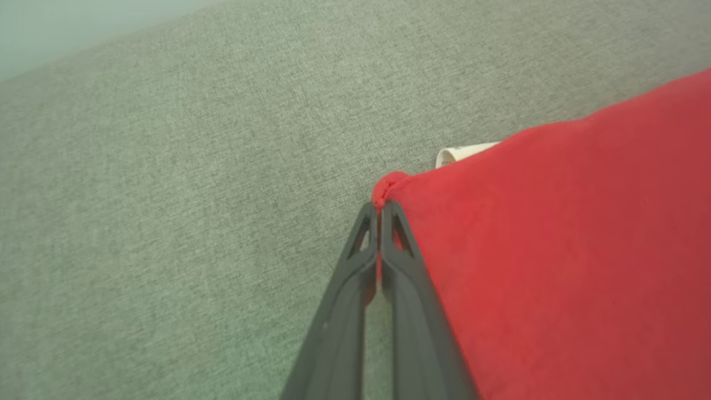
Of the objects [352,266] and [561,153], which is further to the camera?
[561,153]

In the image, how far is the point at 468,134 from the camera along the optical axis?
0.13m

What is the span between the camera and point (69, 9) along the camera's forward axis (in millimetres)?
273

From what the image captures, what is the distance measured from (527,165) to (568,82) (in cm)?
5.7

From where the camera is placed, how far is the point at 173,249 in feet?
0.41

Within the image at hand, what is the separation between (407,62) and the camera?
152 mm

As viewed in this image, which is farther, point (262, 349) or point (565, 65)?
point (565, 65)

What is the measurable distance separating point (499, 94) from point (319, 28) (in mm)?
102

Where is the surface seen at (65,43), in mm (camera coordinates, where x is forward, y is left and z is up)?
(286, 269, 145)

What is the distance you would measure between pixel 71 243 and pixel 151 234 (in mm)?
35

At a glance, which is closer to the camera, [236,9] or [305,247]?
[305,247]

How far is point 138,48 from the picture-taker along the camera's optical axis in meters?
0.18

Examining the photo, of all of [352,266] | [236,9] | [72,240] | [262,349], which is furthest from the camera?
[236,9]

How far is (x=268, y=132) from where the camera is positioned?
14.1 centimetres

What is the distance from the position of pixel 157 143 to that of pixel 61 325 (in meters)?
0.08

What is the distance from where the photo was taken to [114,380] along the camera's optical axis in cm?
10.8

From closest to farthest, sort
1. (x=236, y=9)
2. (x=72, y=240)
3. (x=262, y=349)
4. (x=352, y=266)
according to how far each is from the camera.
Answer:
(x=352, y=266) < (x=262, y=349) < (x=72, y=240) < (x=236, y=9)

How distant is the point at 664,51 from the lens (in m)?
0.14

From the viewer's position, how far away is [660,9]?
158 millimetres

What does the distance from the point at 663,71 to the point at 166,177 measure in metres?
0.25

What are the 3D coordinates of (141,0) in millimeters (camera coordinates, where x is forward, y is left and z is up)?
(280, 194, 181)

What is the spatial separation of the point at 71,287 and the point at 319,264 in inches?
3.87

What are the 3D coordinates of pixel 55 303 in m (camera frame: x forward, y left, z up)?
(0.120, 0.117, -0.040)
